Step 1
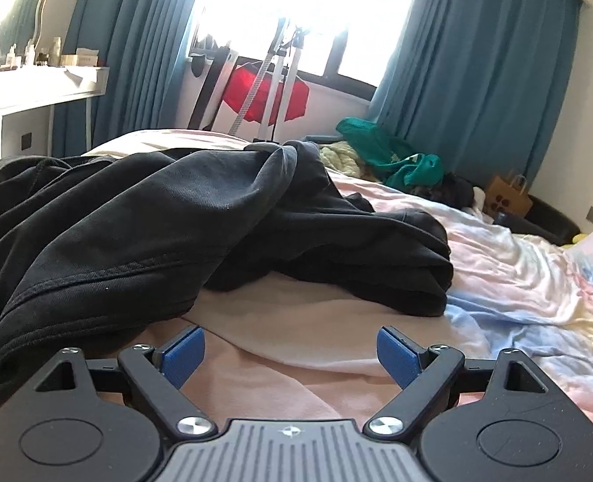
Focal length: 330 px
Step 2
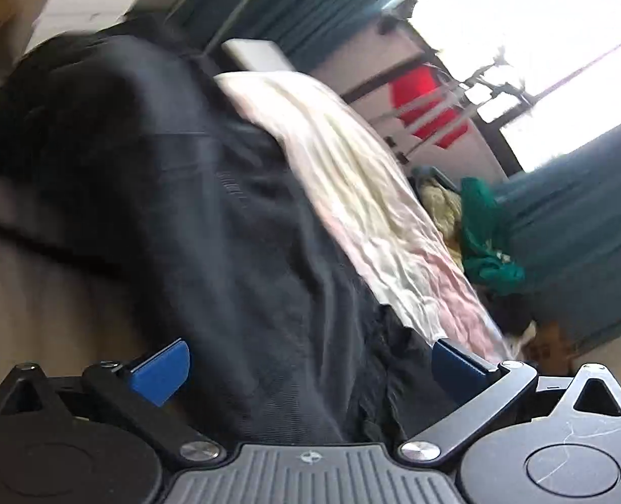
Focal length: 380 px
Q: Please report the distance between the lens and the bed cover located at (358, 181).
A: 572 millimeters or so.
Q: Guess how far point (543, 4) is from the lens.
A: The depth is 1387 millimeters.
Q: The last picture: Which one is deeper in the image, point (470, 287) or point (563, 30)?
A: That's point (563, 30).
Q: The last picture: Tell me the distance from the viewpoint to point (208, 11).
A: Its depth is about 1669 millimeters.
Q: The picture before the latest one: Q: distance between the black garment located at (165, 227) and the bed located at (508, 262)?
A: I get 727 millimeters.
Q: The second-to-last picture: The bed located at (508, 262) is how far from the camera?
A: Depth: 643 millimeters.
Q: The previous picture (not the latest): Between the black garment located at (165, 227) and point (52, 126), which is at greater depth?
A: That's point (52, 126).
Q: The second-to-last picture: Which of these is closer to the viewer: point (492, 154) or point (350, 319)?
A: Point (350, 319), it seems.
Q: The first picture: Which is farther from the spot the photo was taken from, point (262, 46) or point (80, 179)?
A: Point (262, 46) is further away.
